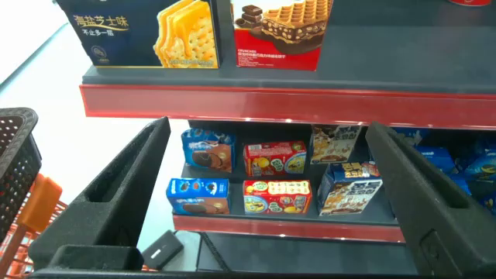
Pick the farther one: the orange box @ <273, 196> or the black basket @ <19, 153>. The orange box.
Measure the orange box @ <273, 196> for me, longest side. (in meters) 0.141 m.
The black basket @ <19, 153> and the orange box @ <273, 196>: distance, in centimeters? 41.7 cm.
